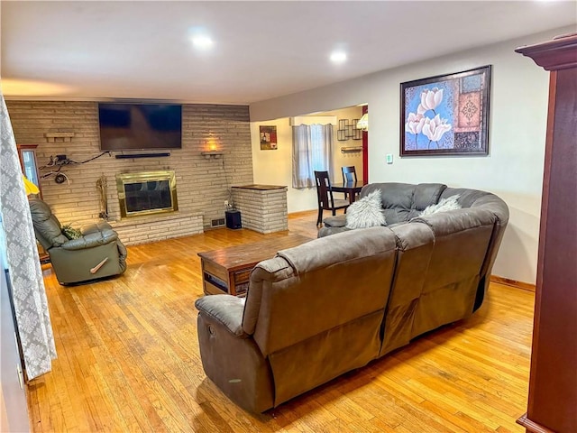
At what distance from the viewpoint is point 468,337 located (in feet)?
9.10

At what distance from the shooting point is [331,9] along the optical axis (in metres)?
2.55

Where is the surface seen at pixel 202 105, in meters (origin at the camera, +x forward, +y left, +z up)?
(6.98, 1.55, 2.00)

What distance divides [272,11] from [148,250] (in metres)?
4.30

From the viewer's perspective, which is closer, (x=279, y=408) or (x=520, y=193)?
(x=279, y=408)

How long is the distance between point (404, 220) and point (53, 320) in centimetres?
351

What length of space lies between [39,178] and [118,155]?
3.92 ft

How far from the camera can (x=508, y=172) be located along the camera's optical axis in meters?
3.70

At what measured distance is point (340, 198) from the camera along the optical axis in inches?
340

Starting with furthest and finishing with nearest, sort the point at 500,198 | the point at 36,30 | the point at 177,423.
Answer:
the point at 500,198
the point at 36,30
the point at 177,423

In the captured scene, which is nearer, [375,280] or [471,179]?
[375,280]

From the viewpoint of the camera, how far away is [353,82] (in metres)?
5.17

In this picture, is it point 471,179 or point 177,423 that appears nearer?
point 177,423

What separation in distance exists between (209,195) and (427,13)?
5.26m

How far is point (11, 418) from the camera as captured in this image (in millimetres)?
1160

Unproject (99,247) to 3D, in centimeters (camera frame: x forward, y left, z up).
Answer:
(427, 208, -34)

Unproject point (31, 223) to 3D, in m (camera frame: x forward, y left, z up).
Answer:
(2.29, 1.52, -0.04)

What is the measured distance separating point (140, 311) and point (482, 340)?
2.81 meters

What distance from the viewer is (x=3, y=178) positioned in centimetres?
209

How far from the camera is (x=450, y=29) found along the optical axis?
314 cm

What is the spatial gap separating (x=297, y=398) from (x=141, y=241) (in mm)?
4866

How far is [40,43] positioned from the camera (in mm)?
3016

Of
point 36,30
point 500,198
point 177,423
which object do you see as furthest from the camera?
point 500,198
